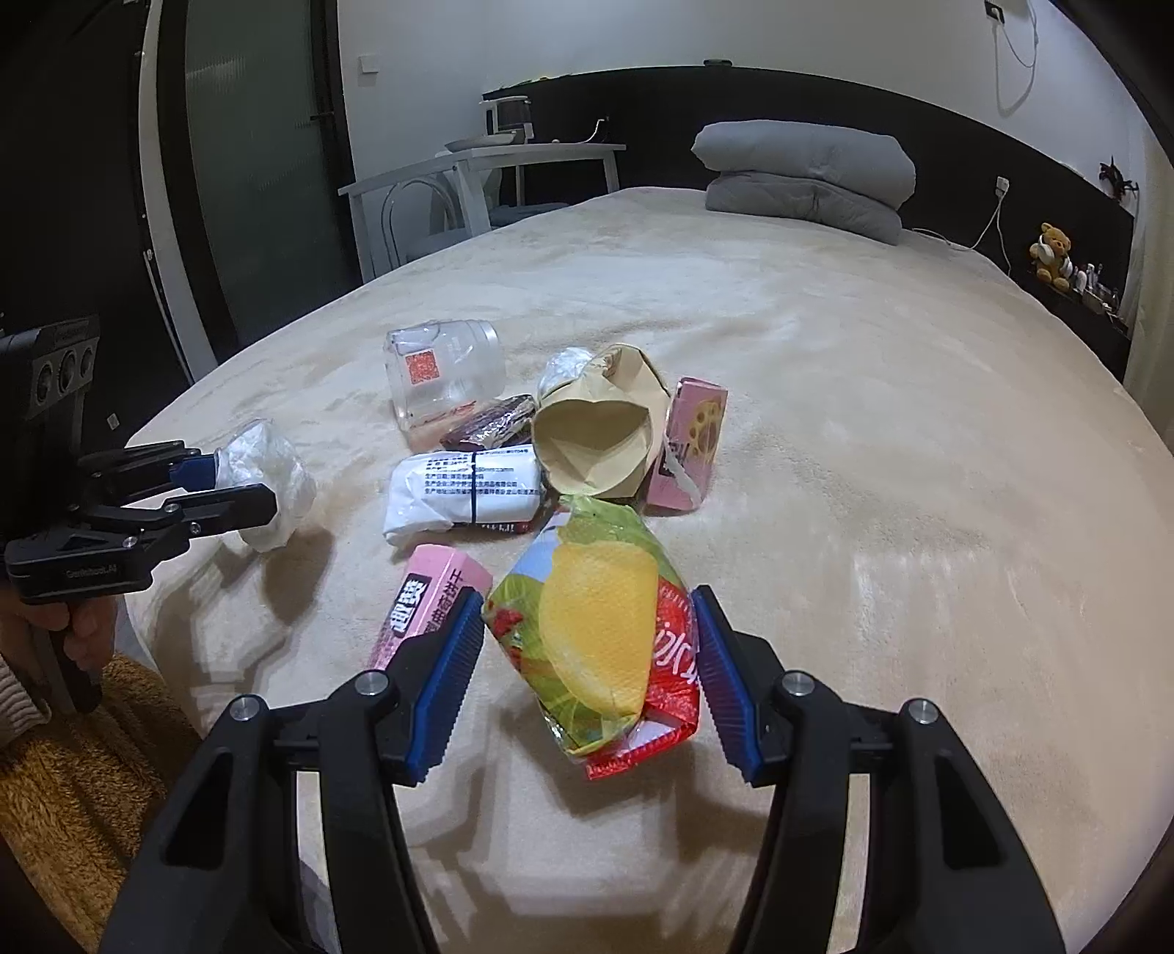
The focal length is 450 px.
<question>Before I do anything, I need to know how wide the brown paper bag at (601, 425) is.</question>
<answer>0.051 m.</answer>
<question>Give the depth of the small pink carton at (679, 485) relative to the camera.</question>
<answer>0.211 m.</answer>
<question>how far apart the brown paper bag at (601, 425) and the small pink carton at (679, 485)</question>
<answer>0.052 m.</answer>
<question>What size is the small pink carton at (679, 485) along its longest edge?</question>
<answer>0.063 m.</answer>
